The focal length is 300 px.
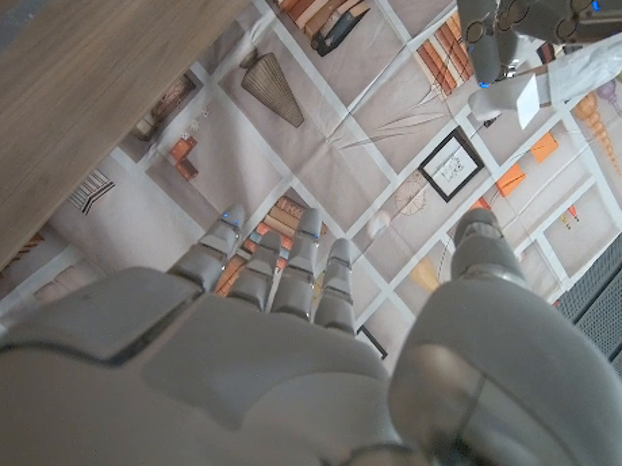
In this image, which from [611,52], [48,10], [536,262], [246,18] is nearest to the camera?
[611,52]

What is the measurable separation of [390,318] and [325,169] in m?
0.320

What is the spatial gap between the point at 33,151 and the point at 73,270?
0.242 m

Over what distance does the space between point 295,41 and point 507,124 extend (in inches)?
17.46

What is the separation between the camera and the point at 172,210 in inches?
22.07

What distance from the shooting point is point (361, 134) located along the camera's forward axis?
573 millimetres

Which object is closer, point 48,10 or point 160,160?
point 48,10

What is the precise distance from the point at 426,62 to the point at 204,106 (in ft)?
1.356

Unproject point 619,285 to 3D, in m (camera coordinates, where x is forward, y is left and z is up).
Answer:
(1.193, -1.324, -0.209)

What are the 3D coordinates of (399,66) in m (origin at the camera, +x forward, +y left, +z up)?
(0.562, -0.167, 0.286)

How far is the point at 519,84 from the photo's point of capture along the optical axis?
16.3cm

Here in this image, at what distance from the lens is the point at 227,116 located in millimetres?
548

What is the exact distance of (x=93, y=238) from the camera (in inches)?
20.99

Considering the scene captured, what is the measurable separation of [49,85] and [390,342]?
2.112ft

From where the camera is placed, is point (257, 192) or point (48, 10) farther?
point (257, 192)

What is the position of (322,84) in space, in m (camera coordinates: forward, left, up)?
(0.555, -0.023, 0.249)

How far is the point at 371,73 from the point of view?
1.836 ft

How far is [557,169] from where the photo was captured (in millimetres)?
615

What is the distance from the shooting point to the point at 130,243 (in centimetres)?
54.8

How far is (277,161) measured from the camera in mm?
567

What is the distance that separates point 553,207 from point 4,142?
2.936ft

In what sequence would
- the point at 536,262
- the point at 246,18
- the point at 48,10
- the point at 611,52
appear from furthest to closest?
the point at 536,262, the point at 246,18, the point at 48,10, the point at 611,52
